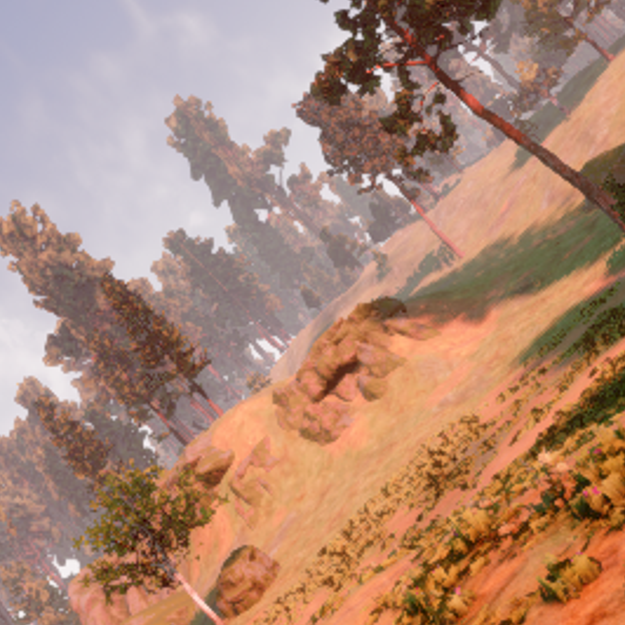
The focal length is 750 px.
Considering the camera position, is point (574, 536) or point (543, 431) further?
point (543, 431)

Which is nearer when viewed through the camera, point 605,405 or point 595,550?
point 595,550

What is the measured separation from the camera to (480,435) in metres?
31.8

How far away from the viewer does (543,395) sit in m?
29.3

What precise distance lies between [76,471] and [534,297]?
46.3m

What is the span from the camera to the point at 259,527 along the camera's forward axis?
5065 cm

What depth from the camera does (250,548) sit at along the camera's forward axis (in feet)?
134

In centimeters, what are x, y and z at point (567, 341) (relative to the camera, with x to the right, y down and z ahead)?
(1099, 141, 3524)

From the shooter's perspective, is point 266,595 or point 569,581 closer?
point 569,581

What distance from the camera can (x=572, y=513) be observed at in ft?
29.0

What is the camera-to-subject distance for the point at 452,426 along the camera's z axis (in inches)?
1483

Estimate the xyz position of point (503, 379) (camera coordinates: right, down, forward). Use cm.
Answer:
(917, 343, 3885)

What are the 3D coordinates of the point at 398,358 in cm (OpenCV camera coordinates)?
(529, 315, 5072)

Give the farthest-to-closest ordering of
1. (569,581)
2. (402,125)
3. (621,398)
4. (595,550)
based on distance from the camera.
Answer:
(402,125), (621,398), (595,550), (569,581)

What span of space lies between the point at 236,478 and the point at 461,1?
1345 inches

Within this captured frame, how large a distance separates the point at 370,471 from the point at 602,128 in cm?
4072

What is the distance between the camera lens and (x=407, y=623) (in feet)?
34.5

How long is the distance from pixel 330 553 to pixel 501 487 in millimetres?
19184

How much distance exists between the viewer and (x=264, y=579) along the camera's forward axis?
130ft

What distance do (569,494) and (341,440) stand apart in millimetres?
40916

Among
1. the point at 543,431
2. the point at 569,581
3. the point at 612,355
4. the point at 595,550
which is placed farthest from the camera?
the point at 612,355

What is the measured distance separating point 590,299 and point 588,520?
3110 centimetres

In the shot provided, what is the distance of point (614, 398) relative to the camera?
20.0m
